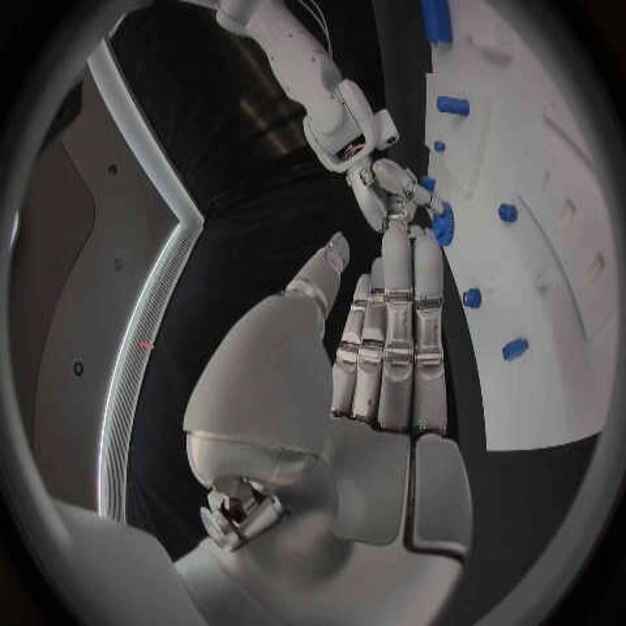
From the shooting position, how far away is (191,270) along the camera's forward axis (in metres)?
1.20

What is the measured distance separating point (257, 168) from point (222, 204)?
48.7 centimetres

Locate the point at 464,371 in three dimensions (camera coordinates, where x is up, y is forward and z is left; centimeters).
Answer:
(-7.7, 23.0, -24.9)

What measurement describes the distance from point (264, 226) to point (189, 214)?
0.82m

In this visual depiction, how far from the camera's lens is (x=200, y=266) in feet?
3.87

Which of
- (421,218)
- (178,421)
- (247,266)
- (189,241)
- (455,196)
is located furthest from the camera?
(189,241)

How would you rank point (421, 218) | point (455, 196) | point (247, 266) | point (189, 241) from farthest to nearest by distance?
1. point (189, 241)
2. point (247, 266)
3. point (421, 218)
4. point (455, 196)

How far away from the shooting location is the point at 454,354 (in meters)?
0.27

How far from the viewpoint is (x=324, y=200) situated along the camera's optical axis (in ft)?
3.62

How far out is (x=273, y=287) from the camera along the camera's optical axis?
2.910ft

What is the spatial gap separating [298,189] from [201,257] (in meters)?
0.88

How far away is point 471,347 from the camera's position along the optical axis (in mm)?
212

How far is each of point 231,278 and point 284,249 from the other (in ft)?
1.17

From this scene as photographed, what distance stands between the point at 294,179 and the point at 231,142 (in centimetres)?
57.2

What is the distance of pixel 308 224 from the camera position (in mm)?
1029

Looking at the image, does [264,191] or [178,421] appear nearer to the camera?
[178,421]

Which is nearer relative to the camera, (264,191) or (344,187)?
(344,187)

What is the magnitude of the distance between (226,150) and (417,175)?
4.801 ft

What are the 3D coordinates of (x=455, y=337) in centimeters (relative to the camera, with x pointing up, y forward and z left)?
(-3.5, 26.6, -25.6)

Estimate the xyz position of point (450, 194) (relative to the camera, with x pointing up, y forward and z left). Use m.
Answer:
(0.152, 0.214, -0.216)

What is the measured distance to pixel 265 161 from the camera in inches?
47.08

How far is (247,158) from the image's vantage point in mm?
1172
